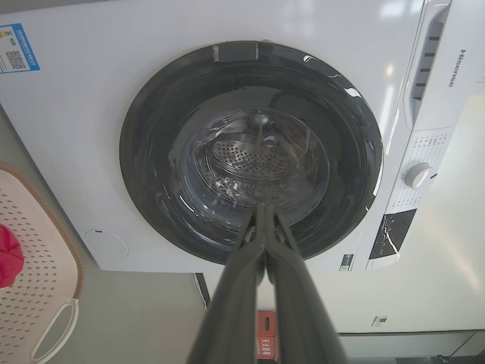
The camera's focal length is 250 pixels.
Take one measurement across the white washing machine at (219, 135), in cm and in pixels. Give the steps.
Real size ≈ 79.0 cm
Opposite edges: (19, 135), (450, 135)
Size in the image = 450 - 19 = 431 px
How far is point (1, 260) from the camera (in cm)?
35.4
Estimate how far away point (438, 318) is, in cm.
124.0
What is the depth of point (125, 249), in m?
0.61
